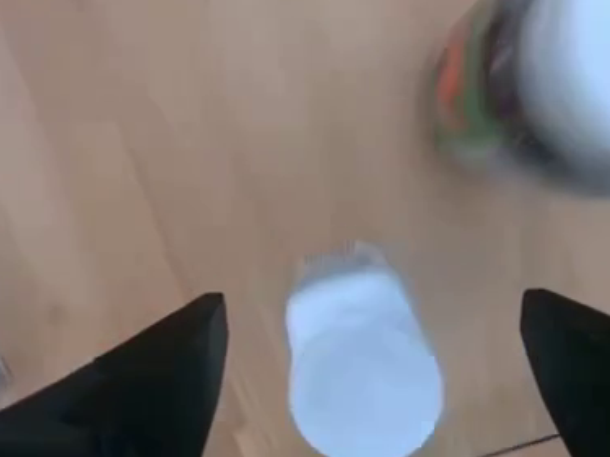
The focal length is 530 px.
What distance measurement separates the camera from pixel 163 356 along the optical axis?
79mm

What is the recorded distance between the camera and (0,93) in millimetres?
362

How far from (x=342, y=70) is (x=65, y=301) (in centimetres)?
27.2

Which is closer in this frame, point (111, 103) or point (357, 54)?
point (357, 54)

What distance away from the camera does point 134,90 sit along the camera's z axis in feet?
1.169

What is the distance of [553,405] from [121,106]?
1.093 feet

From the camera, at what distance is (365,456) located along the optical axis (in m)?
0.141

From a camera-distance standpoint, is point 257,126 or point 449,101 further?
point 257,126

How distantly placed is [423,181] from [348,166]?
0.029m

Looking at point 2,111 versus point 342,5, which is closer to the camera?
point 342,5

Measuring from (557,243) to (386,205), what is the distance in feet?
0.629

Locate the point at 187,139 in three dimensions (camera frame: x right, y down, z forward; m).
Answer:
(-0.077, -0.059, 0.357)

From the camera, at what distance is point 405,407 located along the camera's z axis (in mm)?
139

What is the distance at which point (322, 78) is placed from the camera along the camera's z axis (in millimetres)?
202

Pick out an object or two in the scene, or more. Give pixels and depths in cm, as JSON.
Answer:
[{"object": "white cap", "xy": [363, 366], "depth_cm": 14.0}]

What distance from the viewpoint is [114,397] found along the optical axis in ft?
0.217

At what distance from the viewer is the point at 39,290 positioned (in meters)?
0.373

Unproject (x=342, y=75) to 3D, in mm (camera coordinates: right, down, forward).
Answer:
(15, -58, 202)
